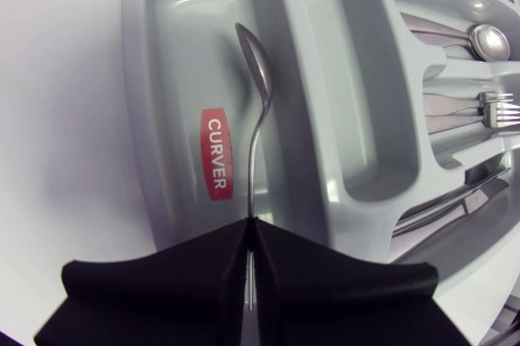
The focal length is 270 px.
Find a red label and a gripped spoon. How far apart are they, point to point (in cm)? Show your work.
Red label: at (216, 153), depth ≈ 12.6 cm
Gripped spoon: at (262, 73), depth ≈ 11.0 cm
Difference in the image plane ≈ 4.0 cm
Depth difference = 12.6 - 11.0 = 1.6 cm
Distance = sqrt(difference in the image plane^2 + depth difference^2) = sqrt(4.0^2 + 1.6^2) = 4.3 cm
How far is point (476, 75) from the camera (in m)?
0.146
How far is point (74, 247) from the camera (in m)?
0.113
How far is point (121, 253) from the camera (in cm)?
11.9
